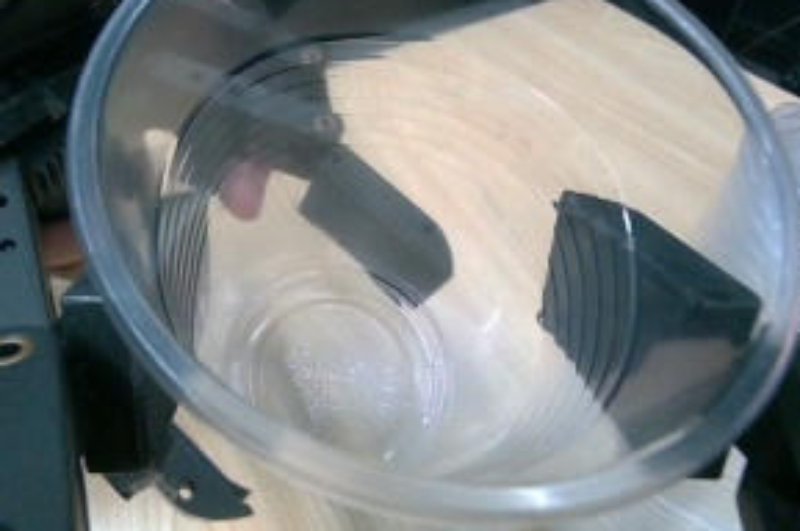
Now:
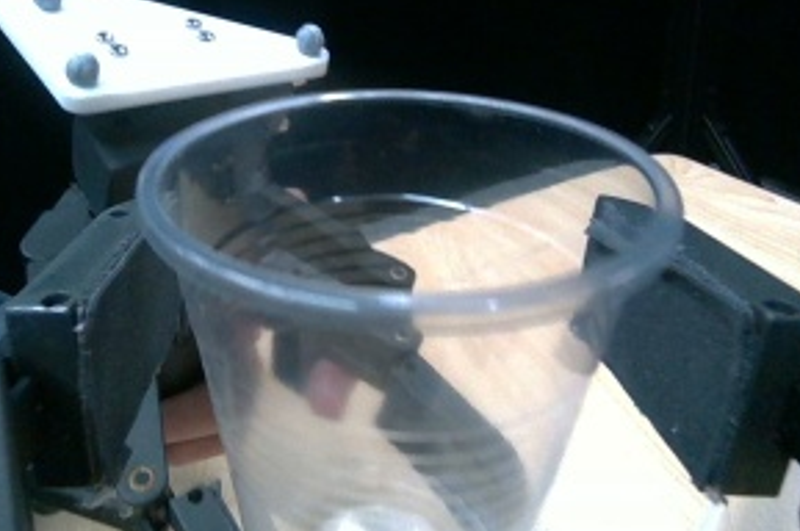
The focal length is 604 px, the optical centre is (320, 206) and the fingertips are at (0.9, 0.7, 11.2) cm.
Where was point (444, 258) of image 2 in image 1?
[357, 96]
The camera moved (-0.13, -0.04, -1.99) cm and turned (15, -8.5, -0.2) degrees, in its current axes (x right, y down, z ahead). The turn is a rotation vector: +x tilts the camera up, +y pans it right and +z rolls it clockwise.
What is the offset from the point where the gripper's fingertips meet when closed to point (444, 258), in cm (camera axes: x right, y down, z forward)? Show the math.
Same point in image 1: (357, 96)
Lens distortion: small
Corrected for the turn = (357, 96) rotated by (-15, 8.5, 0.2) degrees = (448, 255)
Shift in x = 448 - 444 = 4 px, too small to triangulate
Estimated depth ≈ 11.6 cm
Right of the camera = (x - centre x) × depth / focal length = (444 - 320) × 11.6 / 604 = 2.4 cm
Down from the camera = (y - centre y) × depth / focal length = (258 - 206) × 11.6 / 604 = 1.0 cm
Offset = (right, down, depth) - fingertips = (2.4, 1.0, 11.6) - (0.9, 0.7, 11.2) = (1.5, 0.3, 0.4) cm
Would closing now pinch that exact spot? yes
